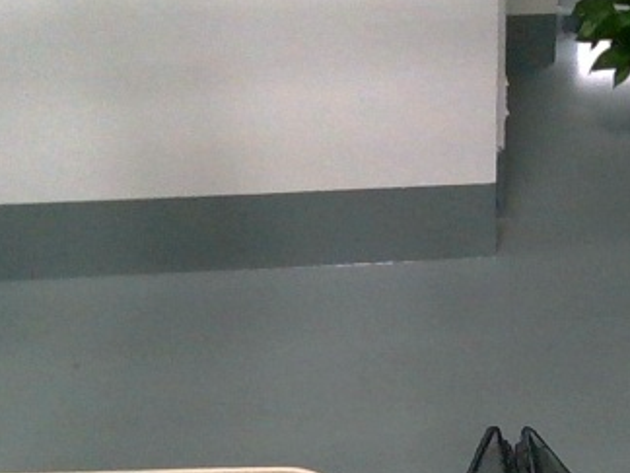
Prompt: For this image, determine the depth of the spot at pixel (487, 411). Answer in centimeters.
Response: 79.2 centimeters

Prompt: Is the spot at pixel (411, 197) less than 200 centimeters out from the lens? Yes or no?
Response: Yes

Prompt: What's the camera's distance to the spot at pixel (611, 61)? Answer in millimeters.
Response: 1325 millimeters

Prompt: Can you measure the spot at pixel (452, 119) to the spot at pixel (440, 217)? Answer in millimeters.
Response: 138 millimeters

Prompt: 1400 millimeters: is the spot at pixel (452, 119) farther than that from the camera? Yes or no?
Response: No

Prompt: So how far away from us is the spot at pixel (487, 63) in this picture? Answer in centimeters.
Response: 91.8 centimeters

